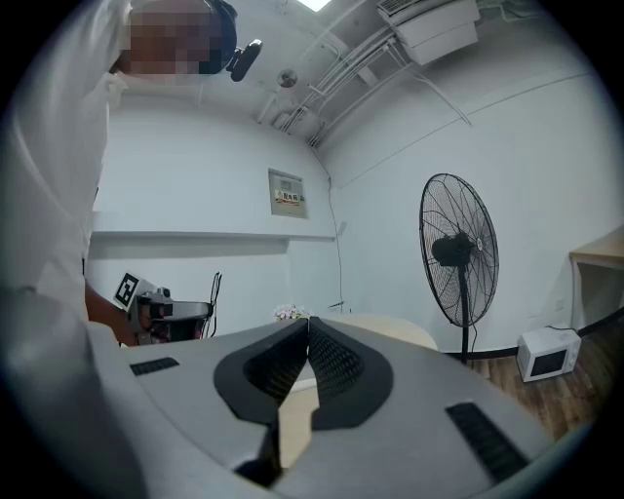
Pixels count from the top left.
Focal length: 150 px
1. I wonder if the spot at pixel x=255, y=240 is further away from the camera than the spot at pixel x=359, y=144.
No.
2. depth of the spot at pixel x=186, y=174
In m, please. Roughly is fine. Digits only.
0.9
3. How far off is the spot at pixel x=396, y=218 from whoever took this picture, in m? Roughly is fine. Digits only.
1.4
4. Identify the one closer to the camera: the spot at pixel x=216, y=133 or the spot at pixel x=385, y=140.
spot at pixel x=216, y=133
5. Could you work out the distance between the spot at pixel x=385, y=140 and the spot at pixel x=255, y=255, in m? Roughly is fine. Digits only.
1.9
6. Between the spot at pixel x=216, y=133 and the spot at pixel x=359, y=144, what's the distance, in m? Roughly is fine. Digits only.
1.7
